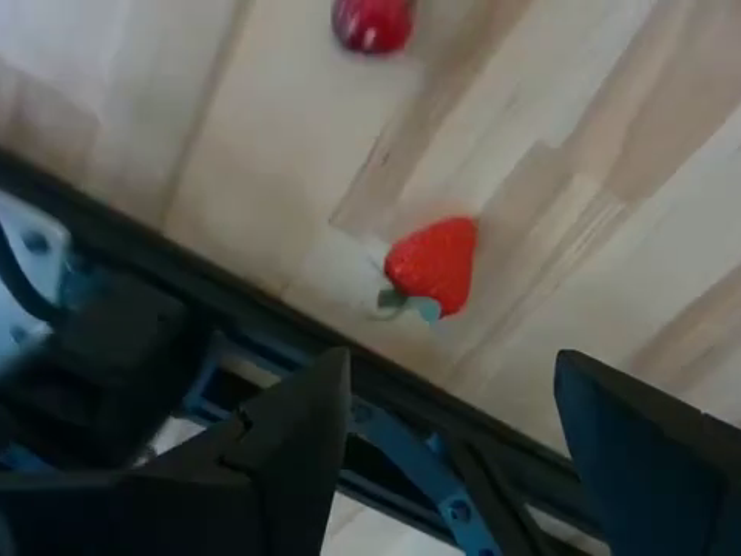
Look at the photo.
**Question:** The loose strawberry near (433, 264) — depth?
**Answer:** About 18.4cm

